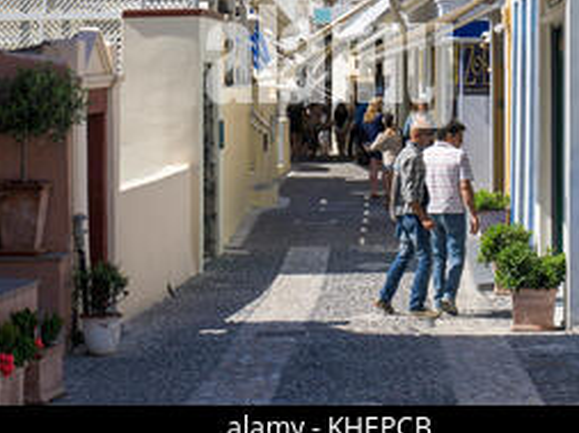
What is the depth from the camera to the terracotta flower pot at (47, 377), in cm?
954.7
